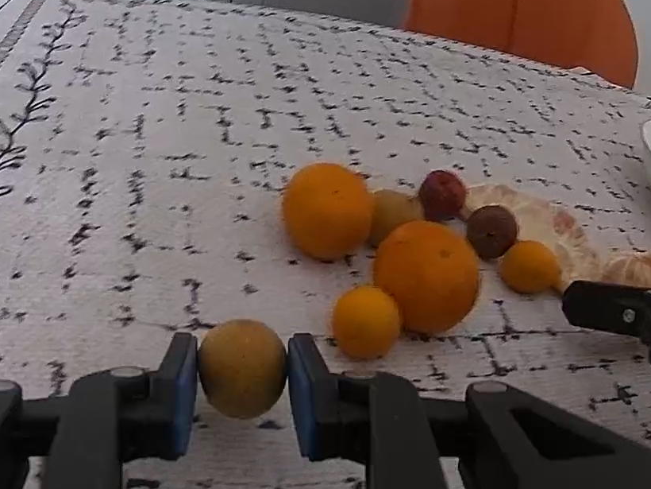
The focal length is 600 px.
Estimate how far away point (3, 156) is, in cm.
26.0
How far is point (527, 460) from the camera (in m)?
0.068
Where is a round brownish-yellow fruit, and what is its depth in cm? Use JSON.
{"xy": [242, 369], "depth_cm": 13.3}
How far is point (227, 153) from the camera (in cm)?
29.5
